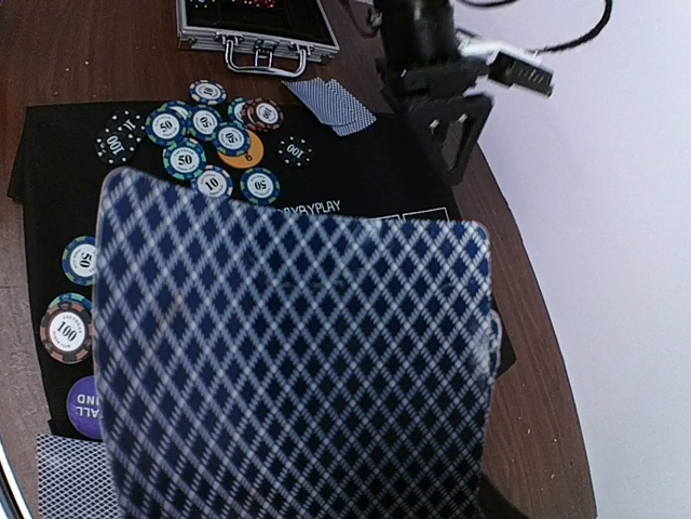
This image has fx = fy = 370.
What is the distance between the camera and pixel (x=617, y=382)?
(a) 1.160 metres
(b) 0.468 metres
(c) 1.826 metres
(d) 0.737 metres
b

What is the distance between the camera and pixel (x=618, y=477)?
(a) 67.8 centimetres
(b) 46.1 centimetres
b

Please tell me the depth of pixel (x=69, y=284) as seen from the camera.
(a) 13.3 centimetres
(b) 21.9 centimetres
b

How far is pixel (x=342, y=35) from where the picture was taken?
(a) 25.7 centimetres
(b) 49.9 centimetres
b

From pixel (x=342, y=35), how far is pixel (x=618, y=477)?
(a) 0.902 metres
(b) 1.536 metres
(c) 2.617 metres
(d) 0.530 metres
a

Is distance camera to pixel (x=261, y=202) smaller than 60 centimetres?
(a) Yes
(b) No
a

